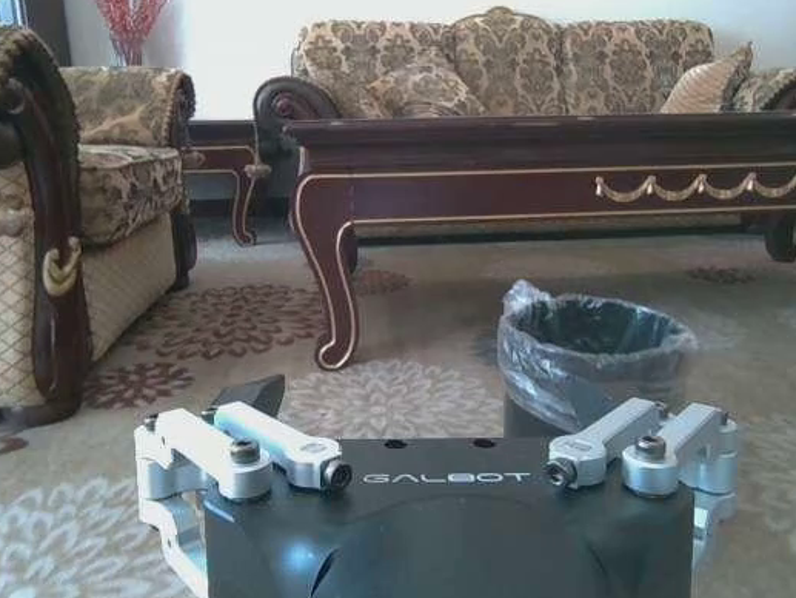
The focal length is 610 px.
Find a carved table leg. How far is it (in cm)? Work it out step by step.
Position in the image: (322, 199)
Opposite edges: (318, 178), (336, 369)
Size in the image = sqrt((336 - 318)^2 + (369 - 178)^2) = 192 px
Actual size: about 40.0 cm
Distance = focal length * actual size / size in the image = 610 * 40.0 / 192 = 127.1 cm
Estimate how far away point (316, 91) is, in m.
2.297
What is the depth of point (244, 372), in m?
1.269
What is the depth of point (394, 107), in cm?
264.9
